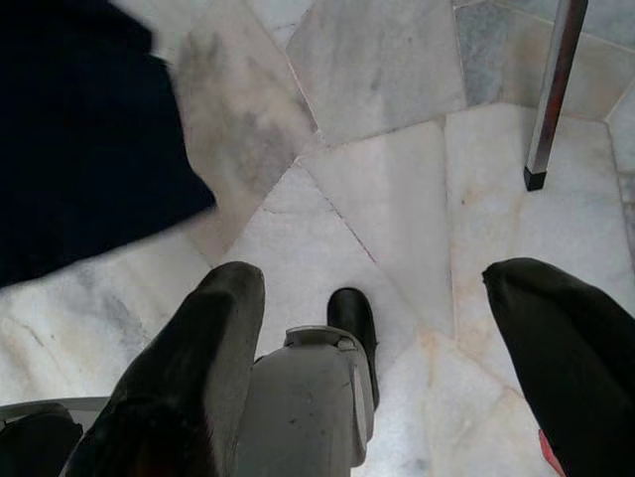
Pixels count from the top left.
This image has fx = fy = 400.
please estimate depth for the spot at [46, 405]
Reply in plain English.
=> Along the camera's viewing axis, the spot at [46, 405] is 31.5 cm out.
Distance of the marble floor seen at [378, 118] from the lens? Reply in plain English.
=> From where the picture was taken, the marble floor seen at [378, 118] is about 63.6 cm away.
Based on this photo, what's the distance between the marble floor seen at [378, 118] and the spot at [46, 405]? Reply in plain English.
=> The 3D distance between the marble floor seen at [378, 118] and the spot at [46, 405] comes to 54.9 cm.
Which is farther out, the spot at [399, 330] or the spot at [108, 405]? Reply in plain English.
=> Of the two, the spot at [399, 330] and the spot at [108, 405], the farther is the spot at [399, 330].
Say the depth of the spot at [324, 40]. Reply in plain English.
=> The depth at the spot at [324, 40] is 65.4 cm.
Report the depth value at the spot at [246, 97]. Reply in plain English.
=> The spot at [246, 97] lies at roughly 67.3 cm from the camera.
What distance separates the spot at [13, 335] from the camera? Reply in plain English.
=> The camera sees the spot at [13, 335] at a depth of 73.4 cm.
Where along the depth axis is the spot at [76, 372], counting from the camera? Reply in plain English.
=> Seen from the camera, the spot at [76, 372] lies at a depth of 71.1 cm.
